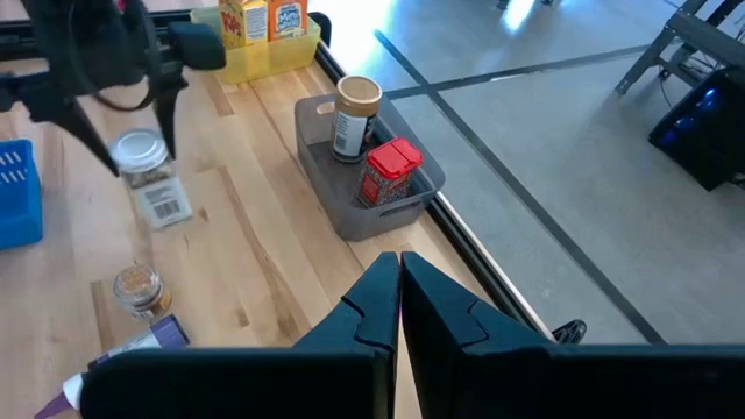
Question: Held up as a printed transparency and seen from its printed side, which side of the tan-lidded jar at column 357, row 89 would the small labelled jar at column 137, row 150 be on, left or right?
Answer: left

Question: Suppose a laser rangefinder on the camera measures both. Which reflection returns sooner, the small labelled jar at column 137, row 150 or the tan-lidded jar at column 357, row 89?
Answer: the small labelled jar

